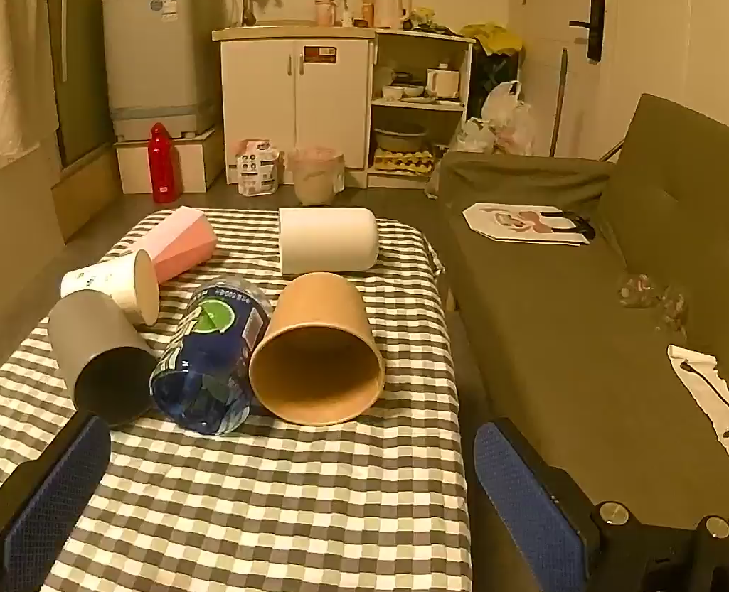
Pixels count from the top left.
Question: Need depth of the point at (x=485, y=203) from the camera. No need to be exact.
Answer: 122 cm.

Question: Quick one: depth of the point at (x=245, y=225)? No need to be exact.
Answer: 57 cm.

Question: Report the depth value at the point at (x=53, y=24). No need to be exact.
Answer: 117 cm.

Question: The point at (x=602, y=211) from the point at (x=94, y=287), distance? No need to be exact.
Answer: 128 cm.

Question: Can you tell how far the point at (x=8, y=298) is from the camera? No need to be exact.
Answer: 113 cm.

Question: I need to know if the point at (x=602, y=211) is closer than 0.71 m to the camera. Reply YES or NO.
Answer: NO.

